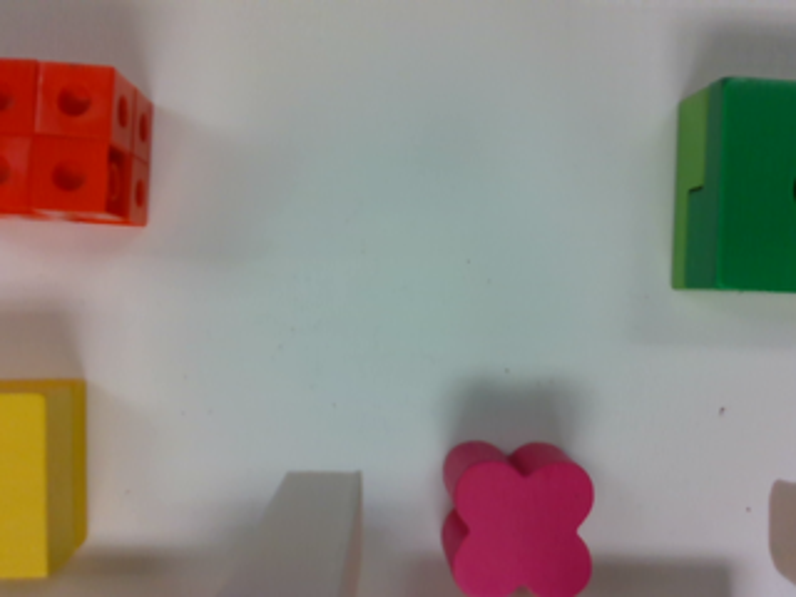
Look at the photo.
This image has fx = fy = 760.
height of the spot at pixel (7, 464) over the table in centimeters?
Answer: 2.9 cm
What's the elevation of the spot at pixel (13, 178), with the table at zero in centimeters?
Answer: 3.6 cm
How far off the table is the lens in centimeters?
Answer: 23.8 cm
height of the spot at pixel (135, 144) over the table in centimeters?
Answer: 1.6 cm
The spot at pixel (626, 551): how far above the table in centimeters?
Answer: 0.0 cm
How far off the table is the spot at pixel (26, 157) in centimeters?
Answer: 3.6 cm
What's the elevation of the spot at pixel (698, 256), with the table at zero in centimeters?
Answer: 1.7 cm
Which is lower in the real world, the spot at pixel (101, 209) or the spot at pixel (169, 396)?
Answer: The spot at pixel (169, 396)
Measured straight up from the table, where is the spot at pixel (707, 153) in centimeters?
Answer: 2.0 cm
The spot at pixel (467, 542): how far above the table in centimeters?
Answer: 2.7 cm
